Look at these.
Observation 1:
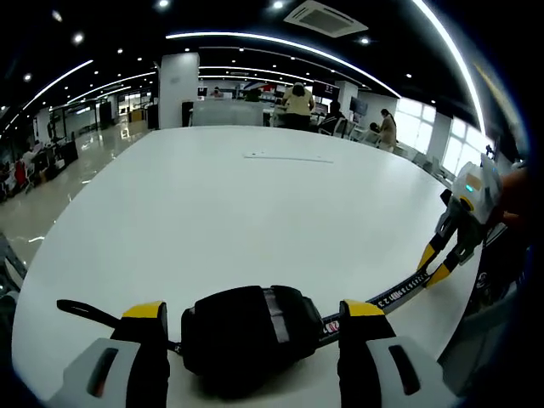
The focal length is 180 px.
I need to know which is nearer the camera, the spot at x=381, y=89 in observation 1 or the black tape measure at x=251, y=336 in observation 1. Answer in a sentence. The black tape measure at x=251, y=336 in observation 1 is closer to the camera.
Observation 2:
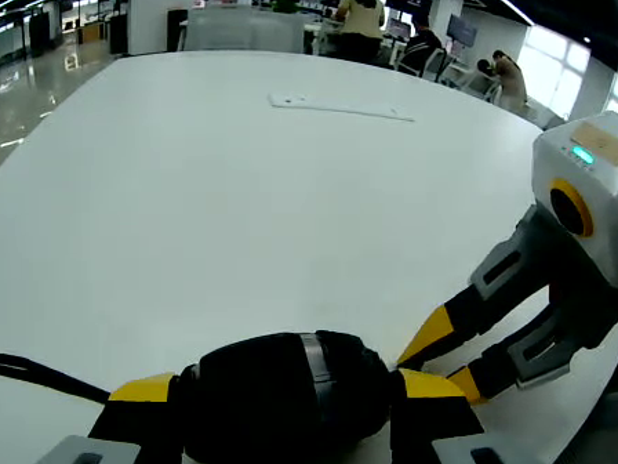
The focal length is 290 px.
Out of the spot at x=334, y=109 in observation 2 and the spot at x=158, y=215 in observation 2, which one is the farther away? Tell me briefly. Farther: the spot at x=334, y=109 in observation 2
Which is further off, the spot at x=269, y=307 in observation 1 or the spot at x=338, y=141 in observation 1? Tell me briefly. The spot at x=338, y=141 in observation 1, I'd say.
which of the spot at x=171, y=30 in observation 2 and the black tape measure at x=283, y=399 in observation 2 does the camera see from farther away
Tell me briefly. The spot at x=171, y=30 in observation 2.
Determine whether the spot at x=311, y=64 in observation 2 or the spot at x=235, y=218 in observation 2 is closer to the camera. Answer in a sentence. That's the spot at x=235, y=218 in observation 2.
